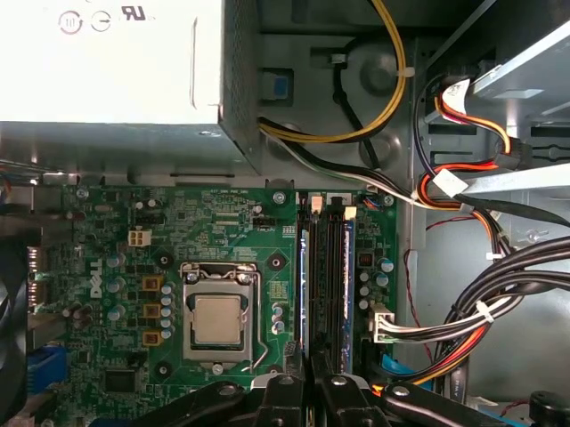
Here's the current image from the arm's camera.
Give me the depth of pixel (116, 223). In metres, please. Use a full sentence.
Pixel (116, 223) has a depth from the camera of 0.236 m.
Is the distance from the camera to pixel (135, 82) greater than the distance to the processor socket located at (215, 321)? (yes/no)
no
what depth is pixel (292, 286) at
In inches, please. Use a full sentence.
The distance between the lens and pixel (292, 286) is 9.3 in.
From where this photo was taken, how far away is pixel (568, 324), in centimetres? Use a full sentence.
The distance between the lens and pixel (568, 324) is 25.7 cm.
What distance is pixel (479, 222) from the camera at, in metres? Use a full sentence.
In camera coordinates, pixel (479, 222) has a depth of 0.251 m.
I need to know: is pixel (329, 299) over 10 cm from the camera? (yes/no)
yes
